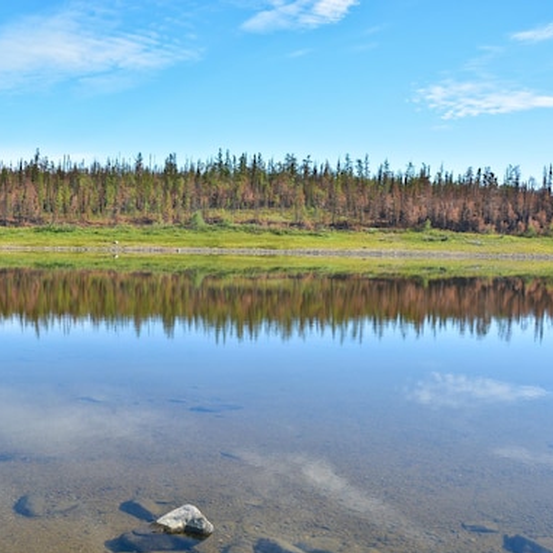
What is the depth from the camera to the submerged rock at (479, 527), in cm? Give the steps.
Edge pixels: (462, 527), (497, 529)
Actual span across the line of sight ≈ 39.6 cm
Span in pixels = √((497 − 462)² + (529 − 527)²) = 35 px
Focal length ≈ 710 px
Distance from the camera = focal length × actual span ÷ span in pixels = 710 × 39.6 ÷ 35 = 803.3 cm
